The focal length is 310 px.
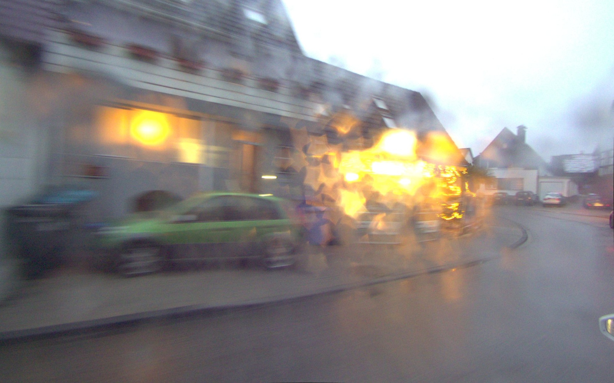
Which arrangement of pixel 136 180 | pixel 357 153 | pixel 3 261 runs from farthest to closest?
pixel 357 153 → pixel 136 180 → pixel 3 261

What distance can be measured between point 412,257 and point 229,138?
6.17 meters

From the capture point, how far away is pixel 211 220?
5.69 meters

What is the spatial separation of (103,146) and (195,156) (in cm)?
217

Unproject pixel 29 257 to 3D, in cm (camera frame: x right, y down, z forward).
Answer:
(-415, 91, 467)

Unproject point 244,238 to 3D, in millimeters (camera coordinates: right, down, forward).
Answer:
(-1211, 815, 5905)

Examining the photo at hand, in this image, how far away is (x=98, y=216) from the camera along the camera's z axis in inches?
286

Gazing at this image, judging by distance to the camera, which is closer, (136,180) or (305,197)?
(136,180)

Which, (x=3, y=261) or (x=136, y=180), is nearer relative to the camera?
(x=3, y=261)

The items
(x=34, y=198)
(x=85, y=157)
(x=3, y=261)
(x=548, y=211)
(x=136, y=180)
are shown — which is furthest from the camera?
(x=548, y=211)

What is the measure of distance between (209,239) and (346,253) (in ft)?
14.2

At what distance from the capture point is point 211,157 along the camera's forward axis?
9135 mm

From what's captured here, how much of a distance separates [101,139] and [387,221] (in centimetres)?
782

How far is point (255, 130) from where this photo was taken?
32.7 feet

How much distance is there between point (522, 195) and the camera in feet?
120

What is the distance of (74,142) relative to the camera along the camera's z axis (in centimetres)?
735

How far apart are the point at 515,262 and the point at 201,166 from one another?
335 inches

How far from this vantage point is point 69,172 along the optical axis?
6969 mm

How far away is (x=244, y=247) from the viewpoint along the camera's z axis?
5.91 metres

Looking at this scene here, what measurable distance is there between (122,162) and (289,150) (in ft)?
16.6

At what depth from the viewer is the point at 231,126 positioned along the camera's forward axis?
31.1 feet

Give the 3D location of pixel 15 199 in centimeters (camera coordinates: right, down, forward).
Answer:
(-508, 9, 544)

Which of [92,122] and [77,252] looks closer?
[77,252]
